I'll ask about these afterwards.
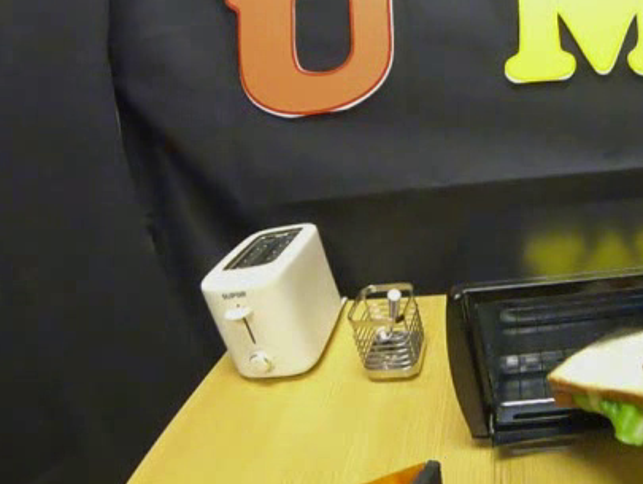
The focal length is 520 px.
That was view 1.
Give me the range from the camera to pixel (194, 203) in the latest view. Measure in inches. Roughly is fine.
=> The depth is 36 inches.
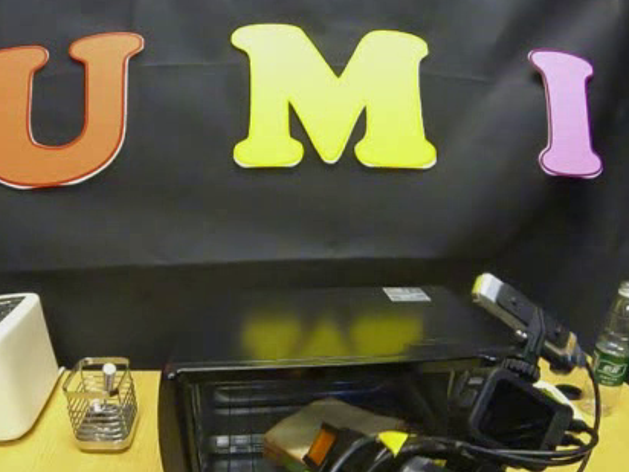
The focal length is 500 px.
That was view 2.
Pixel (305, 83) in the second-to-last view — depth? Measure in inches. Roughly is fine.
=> That's 30 inches.
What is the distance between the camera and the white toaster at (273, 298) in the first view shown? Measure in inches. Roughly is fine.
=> The camera is 23 inches from the white toaster at (273, 298) in the first view shown.
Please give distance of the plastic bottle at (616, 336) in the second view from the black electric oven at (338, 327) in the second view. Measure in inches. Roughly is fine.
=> It comes to 16 inches.
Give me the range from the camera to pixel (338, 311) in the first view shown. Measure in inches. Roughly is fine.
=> Roughly 29 inches from the viewpoint.
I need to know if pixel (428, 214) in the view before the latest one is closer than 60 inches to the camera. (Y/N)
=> Y
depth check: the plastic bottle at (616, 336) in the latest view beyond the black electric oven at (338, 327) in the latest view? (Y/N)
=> Y
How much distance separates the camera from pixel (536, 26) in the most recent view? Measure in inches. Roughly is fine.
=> Approximately 30 inches.
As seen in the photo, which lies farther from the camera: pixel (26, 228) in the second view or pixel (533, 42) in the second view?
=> I think pixel (533, 42) in the second view.
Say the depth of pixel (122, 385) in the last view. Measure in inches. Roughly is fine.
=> Close to 19 inches.
